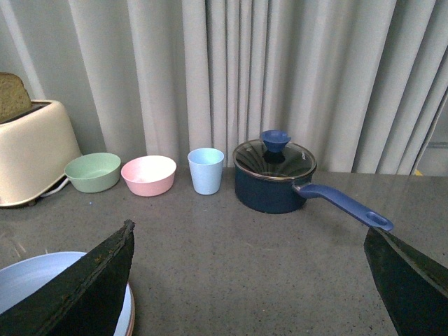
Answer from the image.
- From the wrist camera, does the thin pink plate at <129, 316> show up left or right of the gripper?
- left
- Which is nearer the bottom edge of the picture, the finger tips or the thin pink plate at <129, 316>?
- the thin pink plate at <129, 316>
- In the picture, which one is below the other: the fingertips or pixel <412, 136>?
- the fingertips
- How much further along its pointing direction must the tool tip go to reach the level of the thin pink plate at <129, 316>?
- around 12 centimeters
